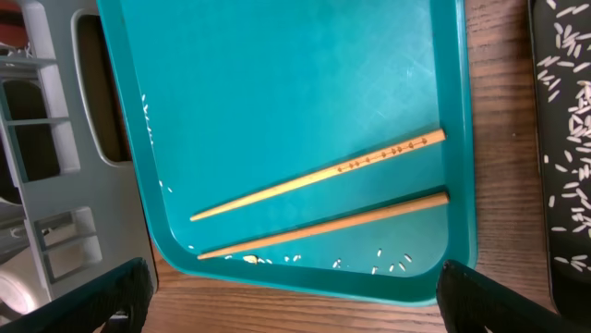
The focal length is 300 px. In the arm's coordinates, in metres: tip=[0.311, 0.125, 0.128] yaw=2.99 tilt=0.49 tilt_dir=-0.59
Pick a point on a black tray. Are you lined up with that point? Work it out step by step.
Black tray: pixel (569, 241)
Where the gripper would land: (375, 176)
Gap right in the image ~ 0.111 m
Gap up in the image ~ -0.025 m
Image right, in the arm's axes = (cos(yaw), sin(yaw)) = (cos(2.99), sin(2.99)) = (-0.989, 0.151)
Image up, in the arm's axes = (-sin(yaw), cos(yaw)) = (-0.151, -0.989)
Move = gap right * image right + gap up * image up = 0.111 * (-0.989, 0.151) + (-0.025) * (-0.151, -0.989) = (-0.106, 0.041) m
Goal = tip + move = (0.311, 0.125) + (-0.106, 0.041) = (0.205, 0.166) m
Distance to move = sqrt((-0.106)**2 + 0.041**2) = 0.114 m
Lined up (within 0.02 m)? 0.114 >= 0.02, so no
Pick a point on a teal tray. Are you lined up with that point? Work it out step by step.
Teal tray: pixel (280, 86)
Where the gripper would land: (375, 176)
Gap right in the image ~ -0.076 m
Gap up in the image ~ 0.062 m
Image right, in the arm's axes = (cos(yaw), sin(yaw)) = (cos(2.99), sin(2.99)) = (-0.989, 0.151)
Image up, in the arm's axes = (-sin(yaw), cos(yaw)) = (-0.151, -0.989)
Move = gap right * image right + gap up * image up = -0.076 * (-0.989, 0.151) + 0.062 * (-0.151, -0.989) = (0.066, -0.073) m
Goal = tip + move = (0.311, 0.125) + (0.066, -0.073) = (0.377, 0.052) m
Distance to move = sqrt(0.066**2 + (-0.073)**2) = 0.098 m
Lined up (within 0.02 m)? 0.098 >= 0.02, so no
